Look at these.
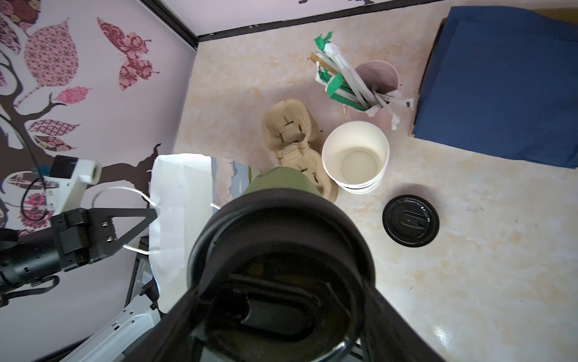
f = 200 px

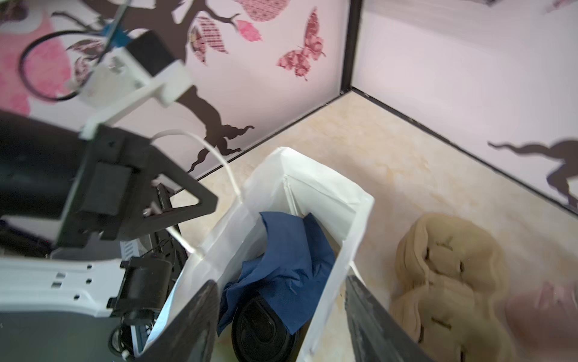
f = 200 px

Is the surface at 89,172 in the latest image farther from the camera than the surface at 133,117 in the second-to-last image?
No
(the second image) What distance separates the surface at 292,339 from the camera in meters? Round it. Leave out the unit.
0.24
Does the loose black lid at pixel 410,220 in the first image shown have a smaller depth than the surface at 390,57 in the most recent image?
Yes
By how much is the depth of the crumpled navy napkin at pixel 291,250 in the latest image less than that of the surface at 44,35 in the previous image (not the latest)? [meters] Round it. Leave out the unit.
0.23
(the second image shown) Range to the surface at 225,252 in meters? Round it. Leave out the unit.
0.21
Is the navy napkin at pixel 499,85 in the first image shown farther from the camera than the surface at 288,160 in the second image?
Yes
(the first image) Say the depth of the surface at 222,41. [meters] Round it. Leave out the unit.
0.71
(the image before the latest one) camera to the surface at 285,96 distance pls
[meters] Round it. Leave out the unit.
0.57
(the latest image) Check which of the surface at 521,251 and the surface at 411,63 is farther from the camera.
surface at 411,63
